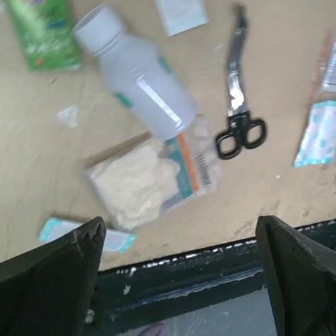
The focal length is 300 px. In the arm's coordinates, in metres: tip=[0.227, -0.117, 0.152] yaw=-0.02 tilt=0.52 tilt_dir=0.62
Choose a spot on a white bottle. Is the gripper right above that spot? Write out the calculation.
White bottle: at (140, 87)
Where the gripper would land: (123, 123)
Error right in the image ≈ 0.007 m
Error up in the image ≈ 0.041 m
Image right, in the arm's axes = (cos(yaw), sin(yaw)) = (cos(-0.02), sin(-0.02)) = (1.000, -0.020)
Image up, in the arm's axes = (-sin(yaw), cos(yaw)) = (0.020, 1.000)
Move = error right * image right + error up * image up = 0.007 * (1.000, -0.020) + 0.041 * (0.020, 1.000) = (0.008, 0.041) m
Goal = tip + move = (0.227, -0.117) + (0.008, 0.041) = (0.235, -0.076) m
Length of the move = sqrt(0.008^2 + 0.041^2) = 0.042 m
Lined up (within 0.02 m)? 0.042 >= 0.02, so no
